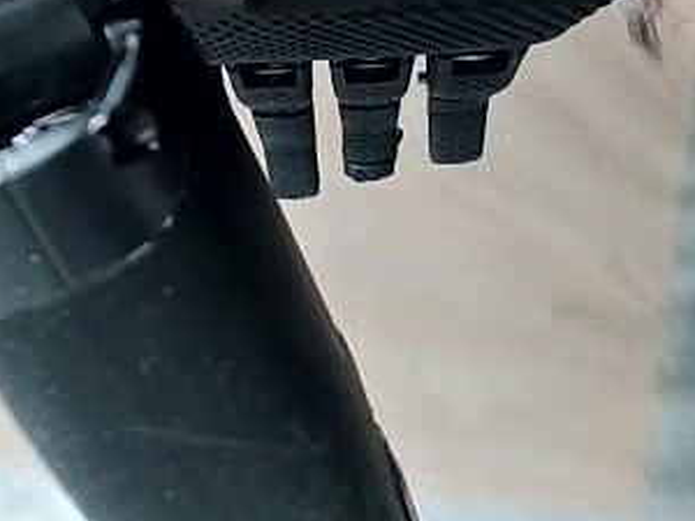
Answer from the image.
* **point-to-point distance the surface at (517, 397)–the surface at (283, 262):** 45 cm
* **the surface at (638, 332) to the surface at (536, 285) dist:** 13 cm
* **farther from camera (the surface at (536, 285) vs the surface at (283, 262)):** the surface at (536, 285)
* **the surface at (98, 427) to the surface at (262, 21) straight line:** 4 cm
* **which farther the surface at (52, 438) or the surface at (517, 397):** the surface at (517, 397)
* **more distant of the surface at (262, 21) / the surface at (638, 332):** the surface at (638, 332)
